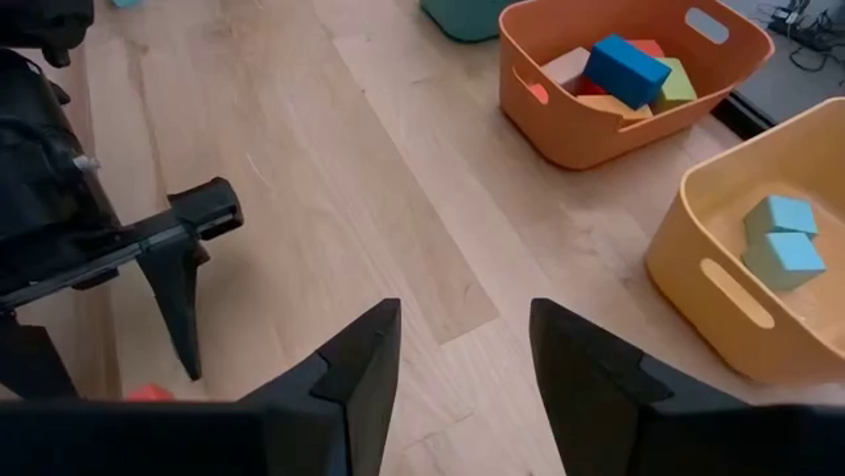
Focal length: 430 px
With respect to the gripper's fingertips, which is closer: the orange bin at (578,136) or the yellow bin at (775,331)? The yellow bin.
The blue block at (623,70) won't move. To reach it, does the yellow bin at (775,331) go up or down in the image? Up.
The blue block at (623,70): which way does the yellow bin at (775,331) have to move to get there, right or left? Left.
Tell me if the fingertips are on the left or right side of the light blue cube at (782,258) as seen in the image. Left.
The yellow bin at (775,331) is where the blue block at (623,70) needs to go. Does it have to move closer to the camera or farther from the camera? Closer.
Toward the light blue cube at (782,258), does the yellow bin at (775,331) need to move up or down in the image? Up.
